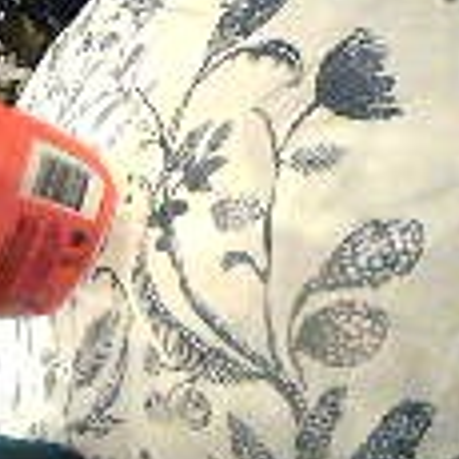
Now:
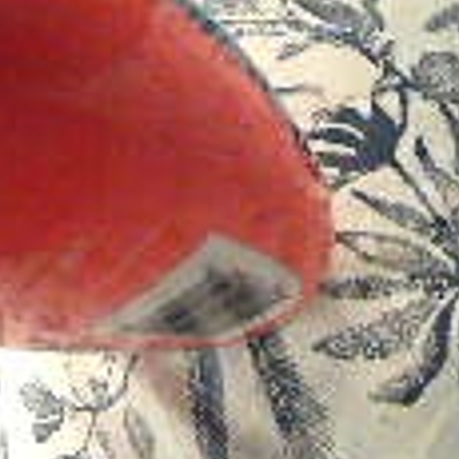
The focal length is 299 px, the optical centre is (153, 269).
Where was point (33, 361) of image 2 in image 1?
out of view
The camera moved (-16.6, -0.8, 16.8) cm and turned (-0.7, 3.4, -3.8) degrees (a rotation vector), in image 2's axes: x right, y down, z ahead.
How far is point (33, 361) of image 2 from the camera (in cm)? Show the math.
In image 1: out of view, so can't triangulate
Estimated depth: about 17.8 cm
